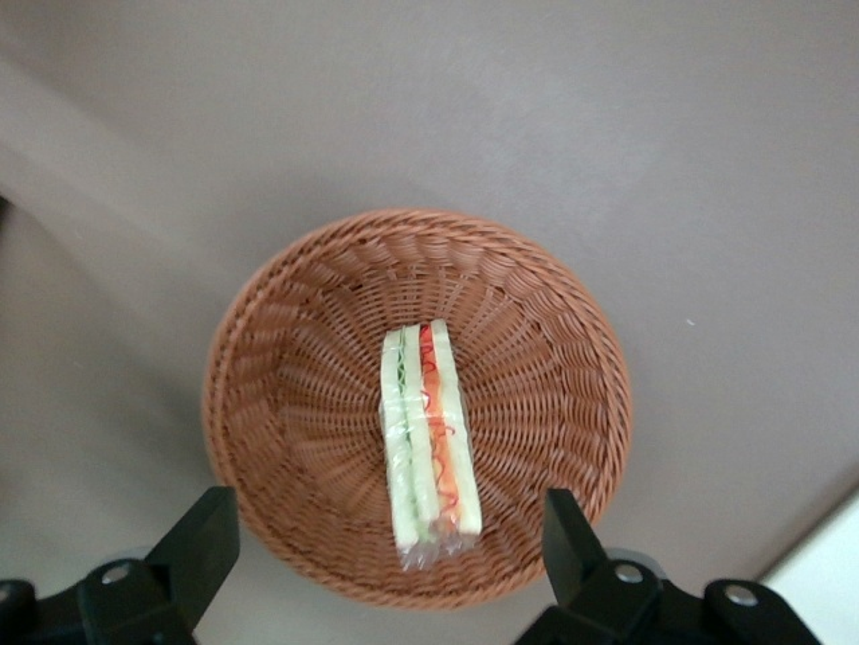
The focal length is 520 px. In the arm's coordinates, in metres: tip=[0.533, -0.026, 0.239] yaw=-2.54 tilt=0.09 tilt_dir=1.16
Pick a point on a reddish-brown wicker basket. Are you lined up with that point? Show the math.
Reddish-brown wicker basket: at (290, 406)
Where the gripper would land: (434, 345)
Gap right in the picture ~ -0.115 m
Gap up in the picture ~ -0.056 m
Picture right, in the arm's axes = (cos(yaw), sin(yaw)) = (cos(-2.54), sin(-2.54)) = (-0.824, -0.566)
Picture up, in the arm's axes = (-sin(yaw), cos(yaw)) = (0.566, -0.824)
Move = gap right * picture right + gap up * picture up = -0.115 * (-0.824, -0.566) + (-0.056) * (0.566, -0.824) = (0.063, 0.111) m
Goal = tip + move = (0.533, -0.026) + (0.063, 0.111) = (0.596, 0.085) m
Length of the move = sqrt(0.063**2 + 0.111**2) = 0.128 m
Lined up (within 0.02 m)? 0.128 >= 0.02, so no
